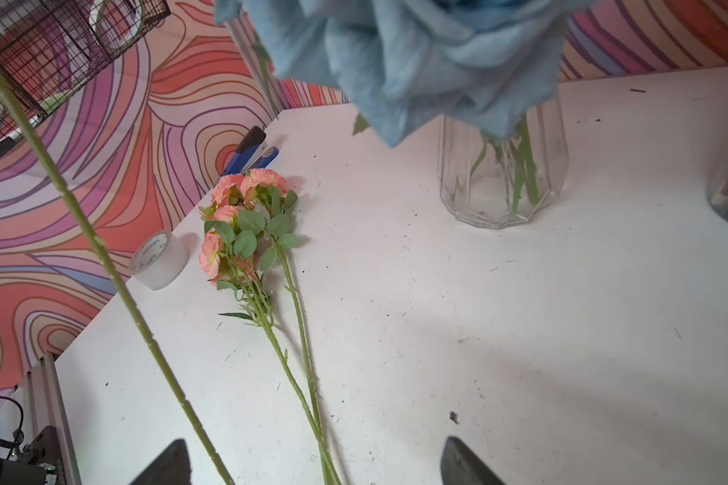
[request] Gripper needs to face the vase at (501,176). What's the shift across and up/down in m? Reply in plain English.
[reply] Correction is 0.165 m to the right and 0.038 m up.
[request] The vase at (501,176) is how far from the camera in m? Reply in plain English.
[reply] The depth is 0.284 m.
